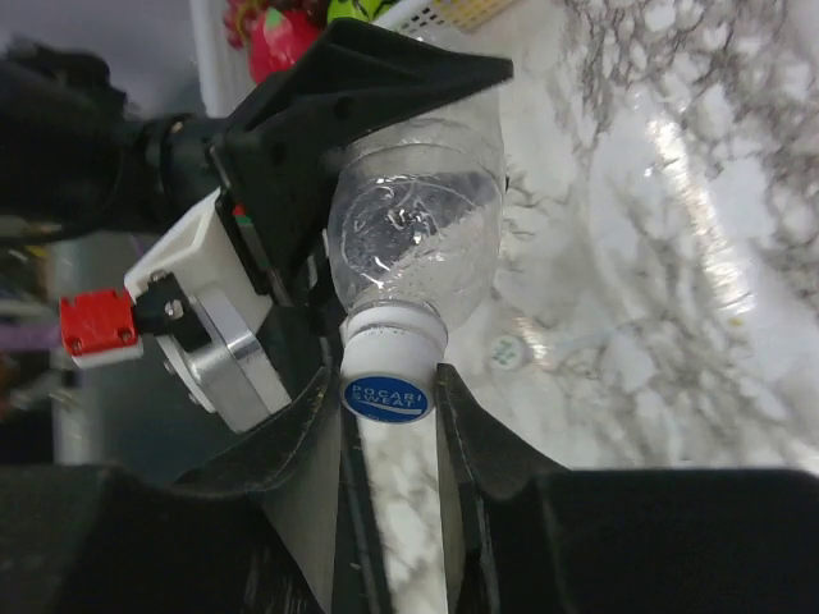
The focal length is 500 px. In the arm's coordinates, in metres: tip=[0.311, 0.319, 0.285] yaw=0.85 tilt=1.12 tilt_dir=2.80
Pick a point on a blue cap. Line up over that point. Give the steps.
Blue cap: at (389, 398)
Where the gripper would land: (629, 369)
Offset right in the image ≈ 0.005 m (as if seen from straight overhead; perspective puts the point's pixel left of the landing spot)
Offset up in the image ≈ -0.007 m
Image right, in the arm's axes = (cos(yaw), sin(yaw)) = (cos(0.85), sin(0.85)) = (0.660, 0.751)
Image up, in the arm's axes = (-sin(yaw), cos(yaw)) = (-0.751, 0.660)
Move = offset right * image right + offset up * image up = 0.005 * (0.660, 0.751) + (-0.007) * (-0.751, 0.660) = (0.009, -0.001) m
Target = tip + move = (0.311, 0.319) + (0.009, -0.001) = (0.320, 0.318) m
Distance to move = sqrt(0.009^2 + (-0.001)^2) = 0.009 m
Lined up to begin with (within 0.02 m)? 0.009 < 0.02, so yes
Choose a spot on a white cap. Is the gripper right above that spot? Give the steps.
White cap: at (512, 349)
Where the gripper would land: (629, 369)
Offset right in the image ≈ -0.090 m
Offset up in the image ≈ 0.016 m
Image right, in the arm's axes = (cos(yaw), sin(yaw)) = (cos(0.85), sin(0.85)) = (0.660, 0.751)
Image up, in the arm's axes = (-sin(yaw), cos(yaw)) = (-0.751, 0.660)
Move = offset right * image right + offset up * image up = -0.090 * (0.660, 0.751) + 0.016 * (-0.751, 0.660) = (-0.071, -0.057) m
Target = tip + move = (0.311, 0.319) + (-0.071, -0.057) = (0.240, 0.262) m
Distance to move = sqrt((-0.071)^2 + (-0.057)^2) = 0.091 m
Lined up (within 0.02 m)? 0.091 >= 0.02, so no
